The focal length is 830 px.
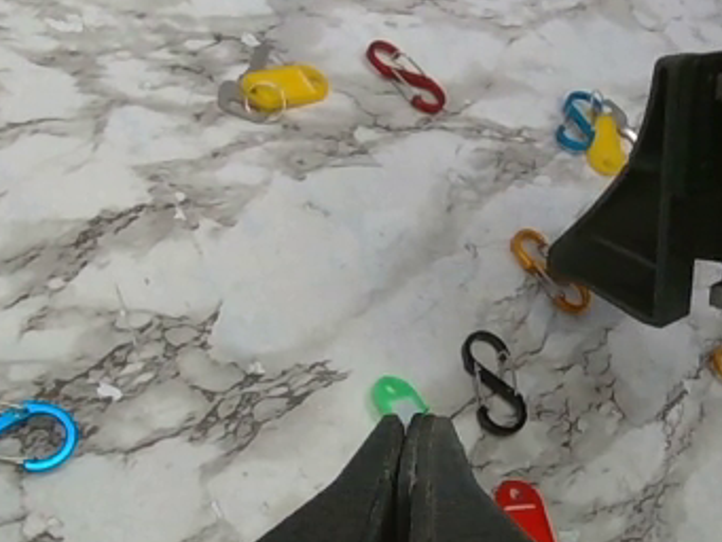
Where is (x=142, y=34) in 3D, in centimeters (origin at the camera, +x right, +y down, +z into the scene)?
(-10.0, -10.9, 40.7)

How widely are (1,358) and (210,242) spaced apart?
9.4 centimetres

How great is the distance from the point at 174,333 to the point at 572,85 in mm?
313

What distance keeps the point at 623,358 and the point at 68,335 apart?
25.5cm

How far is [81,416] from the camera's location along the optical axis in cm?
29.6

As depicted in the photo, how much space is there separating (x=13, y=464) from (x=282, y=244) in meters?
0.141

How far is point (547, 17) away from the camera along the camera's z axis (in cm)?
54.9

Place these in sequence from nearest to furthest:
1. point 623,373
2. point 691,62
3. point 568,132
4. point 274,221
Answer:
point 691,62 → point 274,221 → point 623,373 → point 568,132

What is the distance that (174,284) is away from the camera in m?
0.338

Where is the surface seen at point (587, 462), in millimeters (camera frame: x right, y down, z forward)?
(102, 86, 361)

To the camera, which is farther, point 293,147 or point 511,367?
point 293,147

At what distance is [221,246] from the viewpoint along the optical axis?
1.168ft

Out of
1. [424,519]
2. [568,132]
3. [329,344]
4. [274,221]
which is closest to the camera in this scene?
[424,519]

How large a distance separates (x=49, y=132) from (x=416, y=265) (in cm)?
16.4

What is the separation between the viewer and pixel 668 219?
29.3 centimetres

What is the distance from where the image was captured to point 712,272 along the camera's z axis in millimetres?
458

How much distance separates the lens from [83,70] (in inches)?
15.00

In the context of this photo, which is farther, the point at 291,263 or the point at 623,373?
the point at 623,373

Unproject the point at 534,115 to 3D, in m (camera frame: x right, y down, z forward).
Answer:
(0.102, -0.091, 0.487)

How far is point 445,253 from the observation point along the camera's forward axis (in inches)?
15.77

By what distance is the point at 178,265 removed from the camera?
1.127 ft

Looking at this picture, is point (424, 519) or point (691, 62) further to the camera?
point (691, 62)

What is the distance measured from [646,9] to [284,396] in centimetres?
44.3
